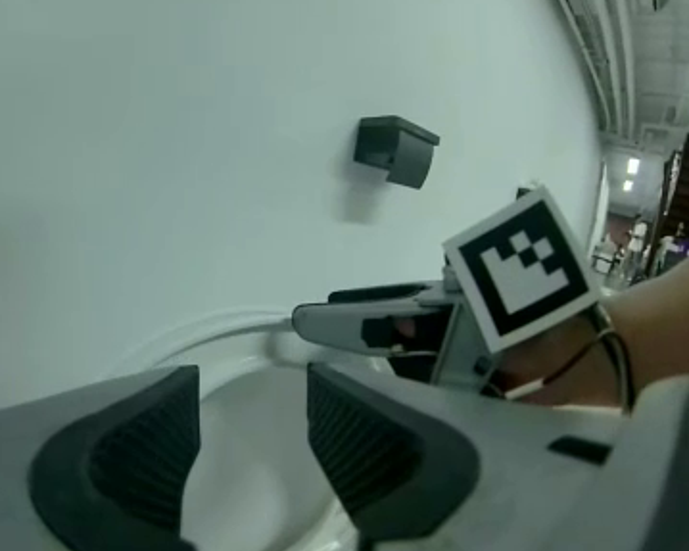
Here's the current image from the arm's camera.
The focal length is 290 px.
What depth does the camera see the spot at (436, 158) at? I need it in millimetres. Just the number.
858

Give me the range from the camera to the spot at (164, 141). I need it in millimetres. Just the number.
373

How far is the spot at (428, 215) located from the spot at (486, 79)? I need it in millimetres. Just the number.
597

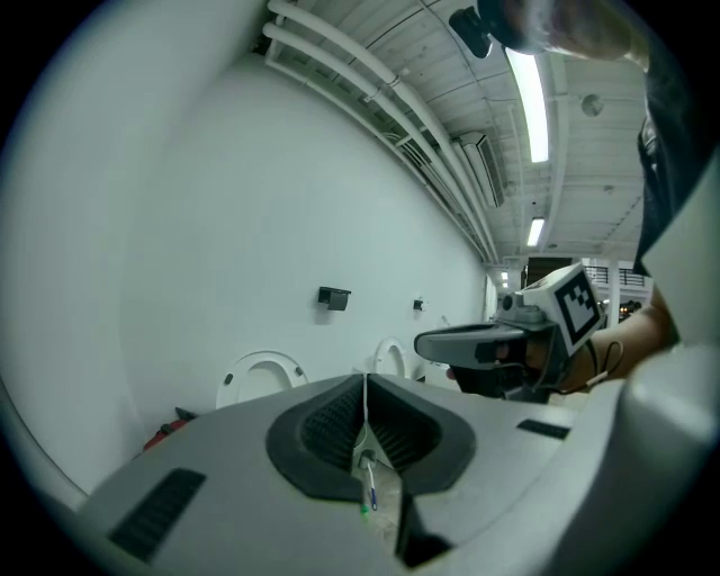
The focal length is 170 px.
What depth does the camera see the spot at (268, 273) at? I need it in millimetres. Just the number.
838

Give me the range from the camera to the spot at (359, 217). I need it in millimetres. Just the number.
1242

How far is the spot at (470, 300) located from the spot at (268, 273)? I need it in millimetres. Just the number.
4058

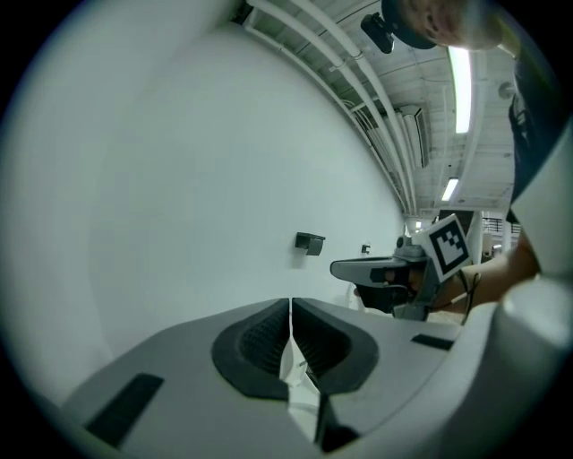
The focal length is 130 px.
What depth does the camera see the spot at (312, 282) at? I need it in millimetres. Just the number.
1004

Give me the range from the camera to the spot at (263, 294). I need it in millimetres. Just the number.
745

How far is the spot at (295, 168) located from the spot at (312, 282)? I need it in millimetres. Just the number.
851

